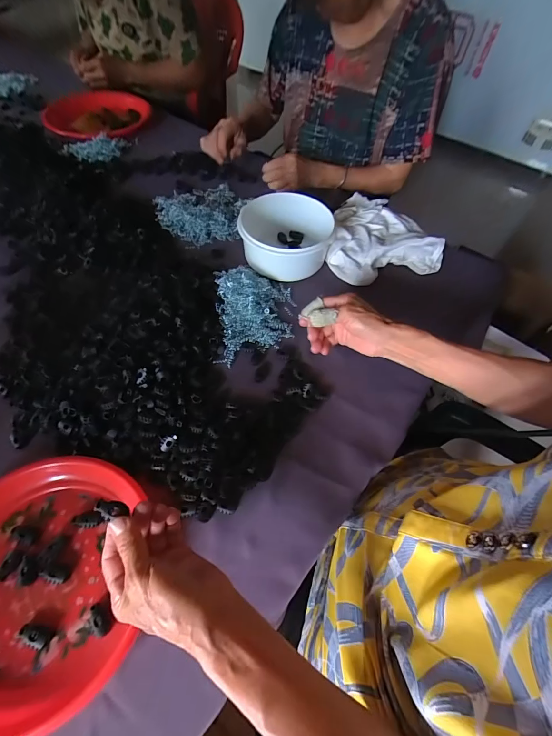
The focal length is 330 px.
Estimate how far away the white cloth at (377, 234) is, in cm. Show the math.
Endpoints: (329, 244), (445, 244)
Real size ~ 21.9 cm
Apparent size = 445 - 329 = 116 px
Depth = focal length * real size / apparent size = 330 * 21.9 / 116 = 62.3 cm
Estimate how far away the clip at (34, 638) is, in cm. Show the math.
Endpoints: (22, 627), (49, 643)
Real size ~ 3.0 cm
Apparent size = sqrt((49 - 22)**2 + (643 - 627)**2) = 31 px
Depth = focal length * real size / apparent size = 330 * 3.0 / 31 = 31.9 cm
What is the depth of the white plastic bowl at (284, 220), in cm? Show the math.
Endpoints: (237, 226), (334, 226)
Real size ~ 17.2 cm
Apparent size = 334 - 237 = 97 px
Depth = focal length * real size / apparent size = 330 * 17.2 / 97 = 58.5 cm
